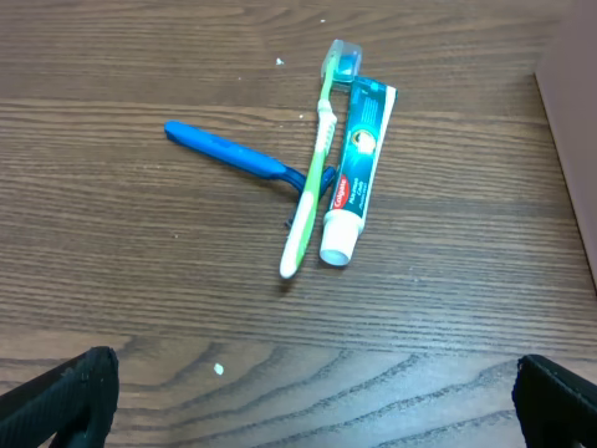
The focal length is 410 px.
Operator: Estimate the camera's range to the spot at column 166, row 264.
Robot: 21.7 centimetres
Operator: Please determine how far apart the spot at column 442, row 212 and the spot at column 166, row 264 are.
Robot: 15.5 centimetres
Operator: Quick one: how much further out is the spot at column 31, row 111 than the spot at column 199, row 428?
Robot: 11.1 centimetres
